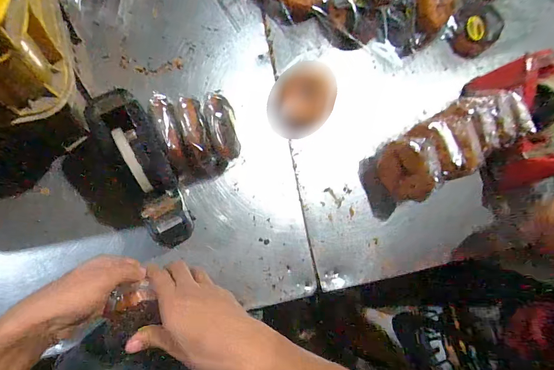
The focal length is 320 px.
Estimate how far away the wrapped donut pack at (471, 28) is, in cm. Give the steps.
Edges: (450, 48), (499, 12)
Real span ≈ 10.7 cm
Span in the image = √((499 − 450)² + (48 − 12)²) = 61 px
Depth = focal length × real span ÷ span in the image = 320 × 10.7 ÷ 61 = 56.1 cm
